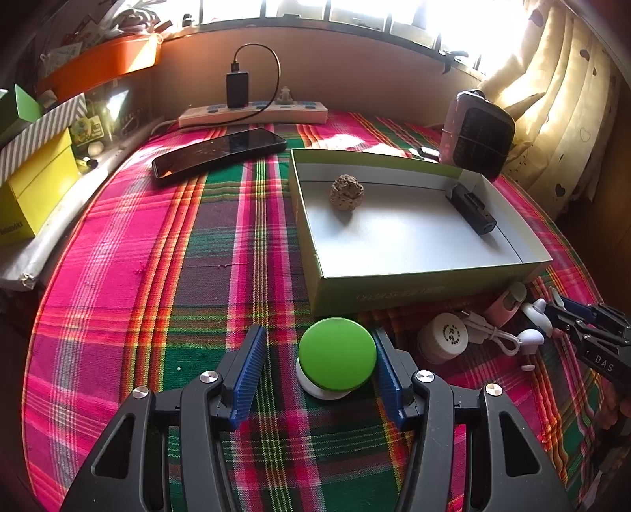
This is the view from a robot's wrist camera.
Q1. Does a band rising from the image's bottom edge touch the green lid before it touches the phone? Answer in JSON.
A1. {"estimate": "yes"}

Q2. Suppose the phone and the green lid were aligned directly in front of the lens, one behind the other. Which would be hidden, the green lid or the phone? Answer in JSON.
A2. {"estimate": "the phone"}

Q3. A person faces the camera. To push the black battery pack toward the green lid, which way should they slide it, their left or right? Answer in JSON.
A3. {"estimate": "right"}

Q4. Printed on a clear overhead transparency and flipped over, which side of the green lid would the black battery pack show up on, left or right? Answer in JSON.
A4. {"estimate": "left"}

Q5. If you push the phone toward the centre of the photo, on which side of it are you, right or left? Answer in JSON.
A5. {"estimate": "left"}

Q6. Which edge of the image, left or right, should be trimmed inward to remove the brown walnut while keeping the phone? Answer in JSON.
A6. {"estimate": "right"}

